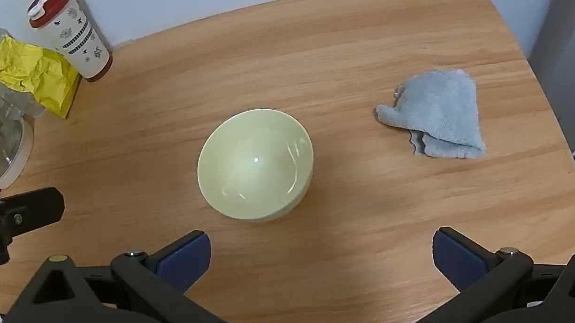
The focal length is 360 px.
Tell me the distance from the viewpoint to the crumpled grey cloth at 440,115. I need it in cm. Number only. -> 34.3
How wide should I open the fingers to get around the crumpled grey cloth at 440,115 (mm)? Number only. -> 100
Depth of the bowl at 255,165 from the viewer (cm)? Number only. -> 36.7
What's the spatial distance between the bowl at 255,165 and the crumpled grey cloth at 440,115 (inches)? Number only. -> 7.7
